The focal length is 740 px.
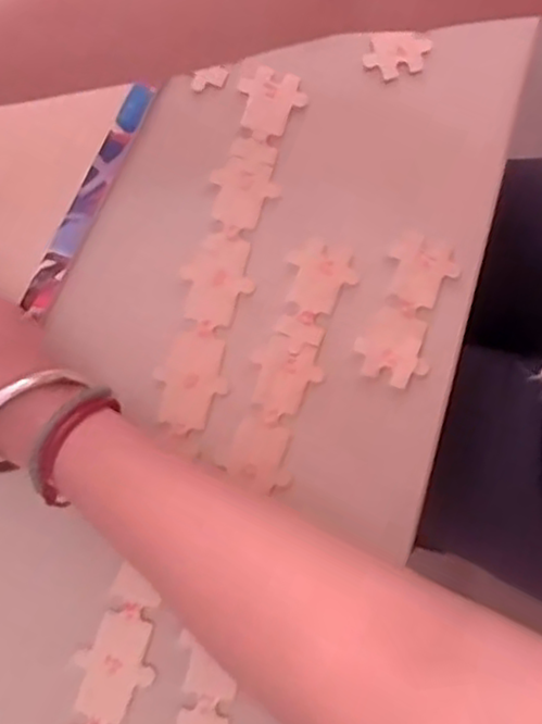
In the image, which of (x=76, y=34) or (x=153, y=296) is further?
(x=153, y=296)

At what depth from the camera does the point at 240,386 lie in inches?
15.42

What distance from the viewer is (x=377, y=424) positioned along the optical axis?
388 mm

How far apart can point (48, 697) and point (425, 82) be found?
1.215 ft

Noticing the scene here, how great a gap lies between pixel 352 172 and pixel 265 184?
1.92 inches

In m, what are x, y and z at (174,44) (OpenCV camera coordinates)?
(-0.042, -0.139, 0.309)

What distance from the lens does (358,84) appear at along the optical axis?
400 millimetres

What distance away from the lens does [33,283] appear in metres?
0.397

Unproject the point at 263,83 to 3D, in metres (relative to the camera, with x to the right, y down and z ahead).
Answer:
(-0.004, -0.158, 0.401)

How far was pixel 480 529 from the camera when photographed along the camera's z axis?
0.455 metres

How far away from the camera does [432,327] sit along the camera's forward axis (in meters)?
0.391

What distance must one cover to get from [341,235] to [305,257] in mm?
23

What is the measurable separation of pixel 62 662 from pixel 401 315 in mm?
238

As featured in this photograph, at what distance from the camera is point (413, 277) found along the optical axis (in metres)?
0.392

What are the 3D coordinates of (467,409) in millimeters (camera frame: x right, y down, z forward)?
(120, 25, 457)

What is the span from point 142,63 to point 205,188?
90 mm

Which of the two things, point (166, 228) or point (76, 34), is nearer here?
point (76, 34)

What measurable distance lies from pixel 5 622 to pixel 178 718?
3.80 inches

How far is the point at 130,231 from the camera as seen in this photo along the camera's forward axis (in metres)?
0.396

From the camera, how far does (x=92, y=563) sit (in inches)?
15.47
